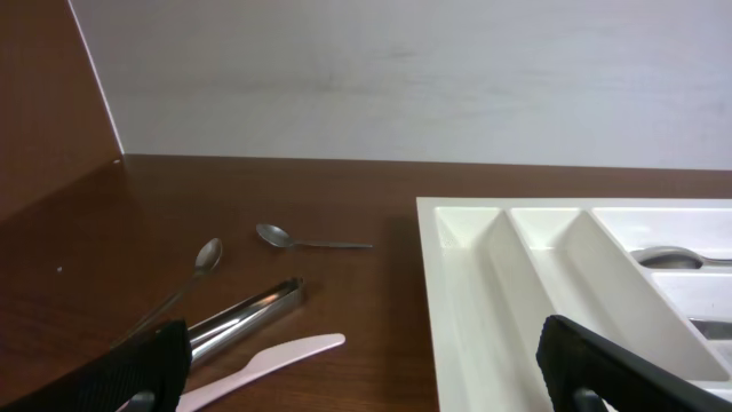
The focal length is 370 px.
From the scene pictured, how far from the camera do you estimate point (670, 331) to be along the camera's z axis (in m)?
0.26

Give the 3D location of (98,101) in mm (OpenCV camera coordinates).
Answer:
(-463, -182, 633)

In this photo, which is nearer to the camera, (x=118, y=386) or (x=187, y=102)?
(x=118, y=386)

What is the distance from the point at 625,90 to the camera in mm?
525

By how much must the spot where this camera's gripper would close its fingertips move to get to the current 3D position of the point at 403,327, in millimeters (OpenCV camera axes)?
(31, 69, 221)

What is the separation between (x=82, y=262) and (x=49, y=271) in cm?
3.1

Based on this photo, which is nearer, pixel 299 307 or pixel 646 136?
pixel 299 307

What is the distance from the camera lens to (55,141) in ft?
1.85

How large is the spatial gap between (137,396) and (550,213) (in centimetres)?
38.8

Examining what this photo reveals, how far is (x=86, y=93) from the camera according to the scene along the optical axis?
60.9 cm

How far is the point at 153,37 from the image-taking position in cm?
58.0

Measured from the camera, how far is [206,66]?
0.59 metres

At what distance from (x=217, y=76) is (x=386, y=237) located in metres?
0.39

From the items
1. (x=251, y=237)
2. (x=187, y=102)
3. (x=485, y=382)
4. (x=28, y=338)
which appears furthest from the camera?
(x=187, y=102)

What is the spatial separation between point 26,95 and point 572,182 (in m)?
0.79

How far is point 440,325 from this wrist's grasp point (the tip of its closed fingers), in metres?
0.18

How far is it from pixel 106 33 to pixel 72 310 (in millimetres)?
466

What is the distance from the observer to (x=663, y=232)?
38.2 centimetres

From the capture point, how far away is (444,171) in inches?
23.05

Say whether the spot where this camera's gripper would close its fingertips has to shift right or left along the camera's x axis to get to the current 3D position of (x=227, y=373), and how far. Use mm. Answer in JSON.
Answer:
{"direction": "left", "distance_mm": 106}

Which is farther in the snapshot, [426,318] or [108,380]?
[426,318]

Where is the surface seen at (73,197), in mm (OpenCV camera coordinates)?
(-441, -14, 552)

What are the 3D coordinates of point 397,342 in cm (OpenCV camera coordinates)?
(2.5, 11.1, 30.4)

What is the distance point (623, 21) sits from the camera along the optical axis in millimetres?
486

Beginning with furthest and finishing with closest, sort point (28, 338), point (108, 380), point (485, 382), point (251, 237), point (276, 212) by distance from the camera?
point (276, 212) > point (251, 237) > point (28, 338) > point (485, 382) > point (108, 380)

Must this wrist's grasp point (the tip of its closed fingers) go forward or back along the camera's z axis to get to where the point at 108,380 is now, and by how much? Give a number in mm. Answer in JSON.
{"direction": "back", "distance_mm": 28}

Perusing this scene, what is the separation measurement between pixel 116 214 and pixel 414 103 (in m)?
0.46
